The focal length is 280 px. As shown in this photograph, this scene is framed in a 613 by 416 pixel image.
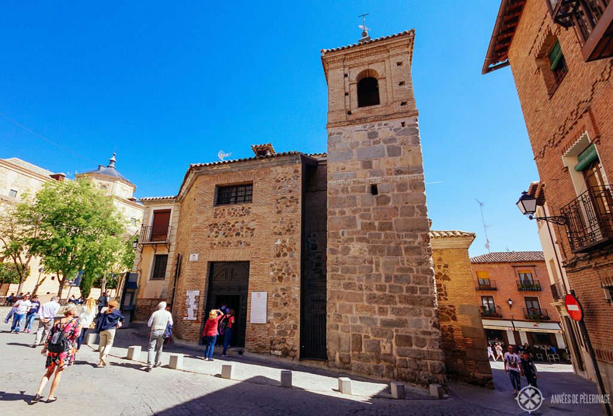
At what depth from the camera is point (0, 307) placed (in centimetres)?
2059

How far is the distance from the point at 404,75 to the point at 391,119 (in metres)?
1.76

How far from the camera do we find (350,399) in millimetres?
5367

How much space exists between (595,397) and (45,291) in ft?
133

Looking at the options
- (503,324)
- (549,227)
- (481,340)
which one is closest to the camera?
(481,340)

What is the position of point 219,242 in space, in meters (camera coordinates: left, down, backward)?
(3.19, 1.26, -10.29)

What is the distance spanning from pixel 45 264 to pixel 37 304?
10087 mm

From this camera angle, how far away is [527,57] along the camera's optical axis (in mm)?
9227

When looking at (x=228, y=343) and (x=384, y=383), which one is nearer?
(x=384, y=383)

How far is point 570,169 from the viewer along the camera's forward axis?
750 centimetres

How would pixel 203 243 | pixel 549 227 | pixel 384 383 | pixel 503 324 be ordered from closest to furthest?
pixel 384 383 → pixel 203 243 → pixel 549 227 → pixel 503 324

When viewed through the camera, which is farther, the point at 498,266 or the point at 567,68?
the point at 498,266

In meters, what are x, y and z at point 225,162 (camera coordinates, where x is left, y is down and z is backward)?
(3.22, -1.81, -11.08)

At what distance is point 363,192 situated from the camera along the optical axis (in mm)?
8406

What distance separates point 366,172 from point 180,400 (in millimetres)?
7034

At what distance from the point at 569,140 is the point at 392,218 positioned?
4990mm

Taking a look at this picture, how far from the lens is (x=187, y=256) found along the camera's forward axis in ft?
34.7

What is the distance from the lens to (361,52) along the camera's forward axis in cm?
999

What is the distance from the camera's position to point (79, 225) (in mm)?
19500

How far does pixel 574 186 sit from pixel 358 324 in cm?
675

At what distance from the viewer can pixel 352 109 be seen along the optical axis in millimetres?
9516

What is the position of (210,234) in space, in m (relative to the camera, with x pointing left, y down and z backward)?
(3.62, 1.01, -10.51)

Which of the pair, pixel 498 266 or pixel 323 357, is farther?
pixel 498 266
